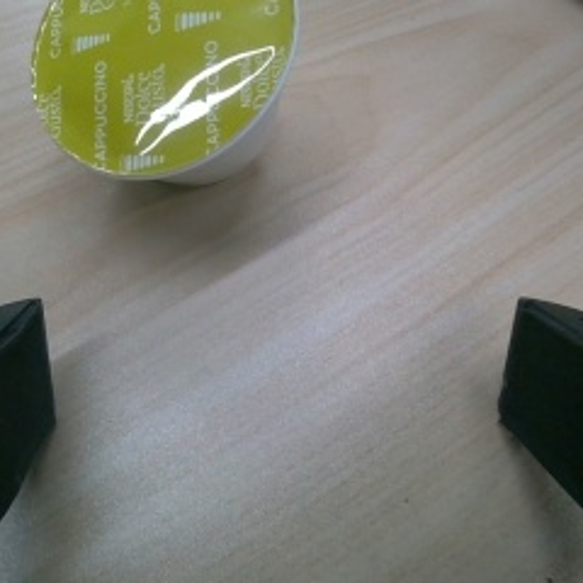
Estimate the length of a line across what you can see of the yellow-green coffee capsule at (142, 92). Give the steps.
True size ≈ 4.9 cm
Edges: (32, 92), (280, 92)
Apparent size = 280 - 32 = 248 px
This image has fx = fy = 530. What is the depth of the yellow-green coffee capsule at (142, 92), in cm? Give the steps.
Distance from the camera = focal length * true size / apparent size = 530 * 4.9 / 248 = 10.5 cm
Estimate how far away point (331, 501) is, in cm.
9.8
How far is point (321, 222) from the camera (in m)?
0.126
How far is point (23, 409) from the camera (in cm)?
8.1
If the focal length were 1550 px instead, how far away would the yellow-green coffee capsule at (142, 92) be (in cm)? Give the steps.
Distance from the camera = focal length * true size / apparent size = 1550 * 4.9 / 248 = 30.6 cm
